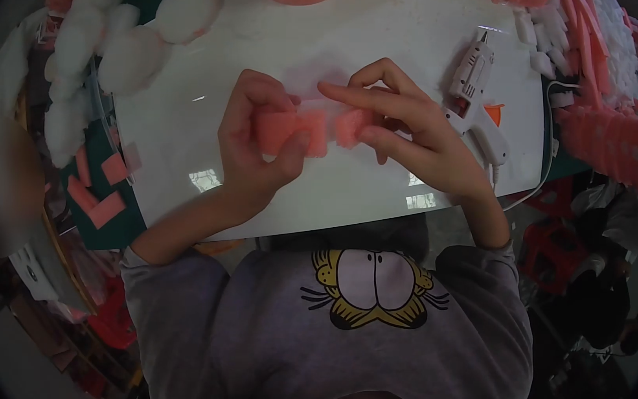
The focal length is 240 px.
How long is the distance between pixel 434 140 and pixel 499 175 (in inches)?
7.81

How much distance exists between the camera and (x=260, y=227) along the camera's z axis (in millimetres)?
285

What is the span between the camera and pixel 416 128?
148 millimetres

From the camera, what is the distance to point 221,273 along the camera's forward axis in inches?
12.27

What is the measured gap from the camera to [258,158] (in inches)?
6.65

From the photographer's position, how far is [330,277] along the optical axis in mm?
271

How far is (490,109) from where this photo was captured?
213 mm

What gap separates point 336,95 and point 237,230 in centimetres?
20.0

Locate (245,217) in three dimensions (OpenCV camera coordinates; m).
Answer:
(-0.065, 0.016, 0.207)

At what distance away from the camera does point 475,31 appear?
0.634ft

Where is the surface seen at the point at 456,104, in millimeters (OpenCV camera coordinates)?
(149, -101, 216)

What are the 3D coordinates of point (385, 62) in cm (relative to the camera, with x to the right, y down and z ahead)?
(5.1, -10.3, 15.6)

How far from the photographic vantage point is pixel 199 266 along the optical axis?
28.8cm

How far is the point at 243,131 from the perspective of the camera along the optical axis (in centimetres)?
15.5
